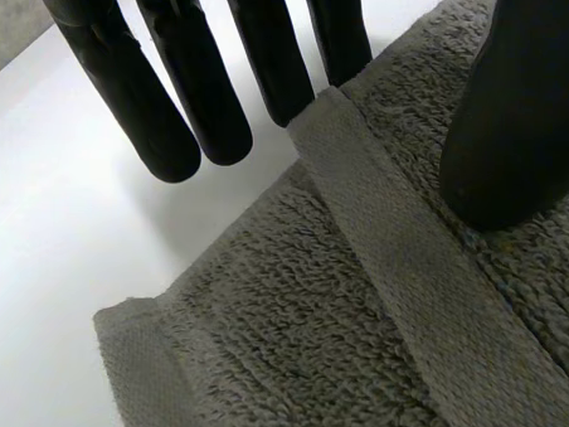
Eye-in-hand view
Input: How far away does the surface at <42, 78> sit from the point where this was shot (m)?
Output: 0.373
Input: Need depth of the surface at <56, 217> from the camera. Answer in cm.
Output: 21.6
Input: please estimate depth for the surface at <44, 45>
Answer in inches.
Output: 17.7
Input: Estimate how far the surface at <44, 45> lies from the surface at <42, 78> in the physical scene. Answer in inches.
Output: 3.9
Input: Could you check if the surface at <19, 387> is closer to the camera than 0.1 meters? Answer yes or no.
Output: no
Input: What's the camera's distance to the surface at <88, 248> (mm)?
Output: 184
